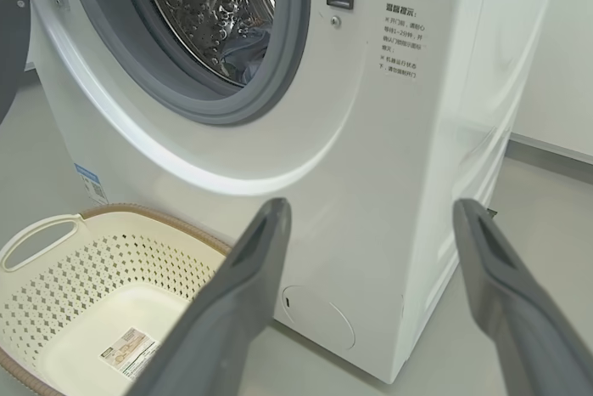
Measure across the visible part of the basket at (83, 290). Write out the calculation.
Real span ≈ 26.0 cm
Edge pixels: (18, 379), (144, 208)
Span in the image = sqrt((144 - 18)^2 + (379 - 208)^2) = 212 px
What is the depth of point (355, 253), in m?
0.426
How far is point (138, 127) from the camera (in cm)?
53.5
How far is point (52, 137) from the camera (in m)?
1.011
